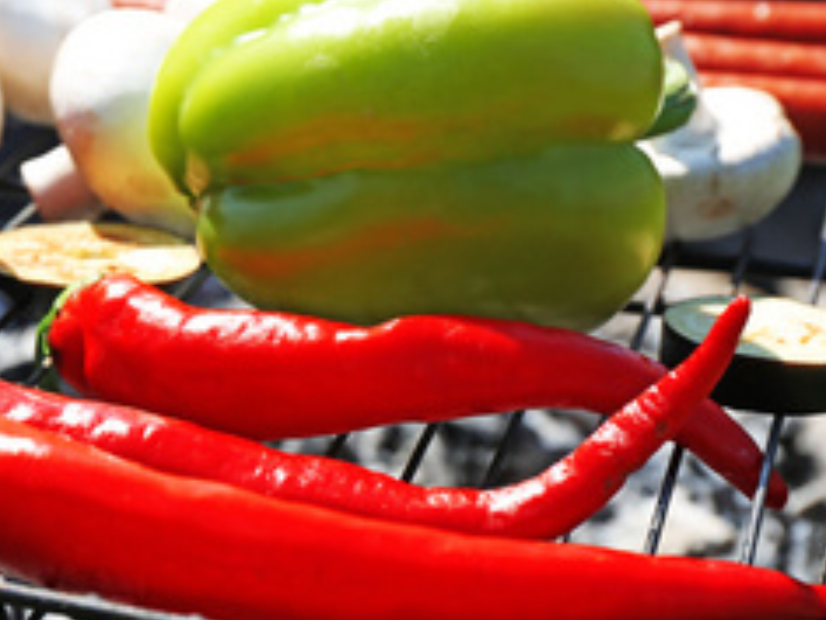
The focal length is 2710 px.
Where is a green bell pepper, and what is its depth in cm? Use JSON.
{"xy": [425, 131], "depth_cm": 52.3}
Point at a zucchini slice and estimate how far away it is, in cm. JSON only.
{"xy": [785, 355], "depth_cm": 51.8}
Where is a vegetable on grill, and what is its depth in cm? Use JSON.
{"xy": [134, 425], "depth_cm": 48.7}
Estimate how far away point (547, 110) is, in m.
0.521
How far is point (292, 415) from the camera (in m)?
0.509
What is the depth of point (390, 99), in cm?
52.2
